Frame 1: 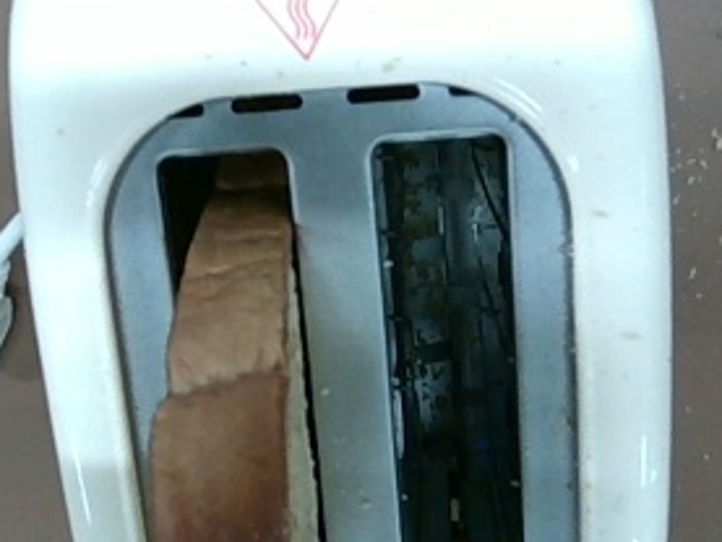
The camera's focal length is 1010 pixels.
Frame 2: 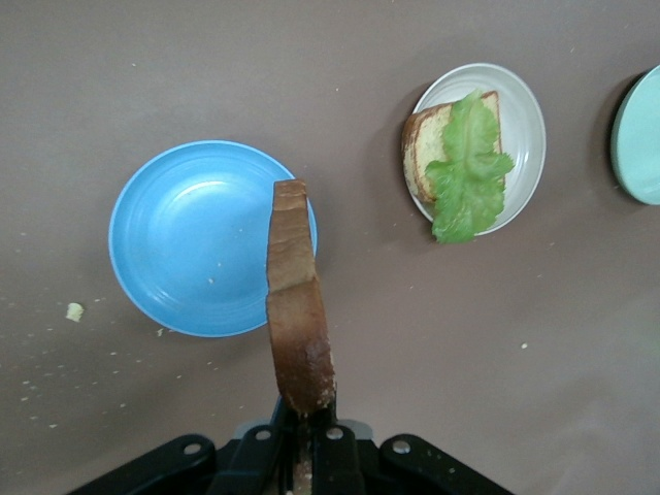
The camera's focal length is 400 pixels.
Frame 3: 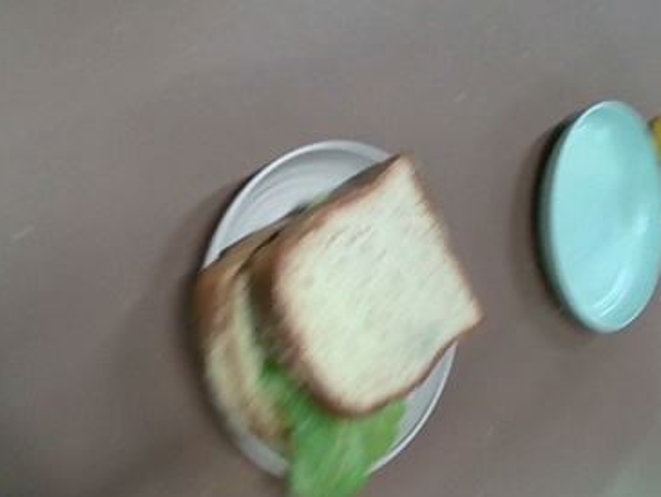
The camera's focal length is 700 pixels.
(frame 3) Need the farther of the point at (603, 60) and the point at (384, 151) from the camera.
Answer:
The point at (603, 60).
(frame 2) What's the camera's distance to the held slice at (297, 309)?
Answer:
114mm.
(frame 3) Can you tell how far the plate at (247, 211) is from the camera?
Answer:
395mm.
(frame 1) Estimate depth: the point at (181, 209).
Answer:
202mm.
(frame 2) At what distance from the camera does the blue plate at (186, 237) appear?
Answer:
402mm.
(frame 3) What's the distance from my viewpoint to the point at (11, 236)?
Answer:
320mm.
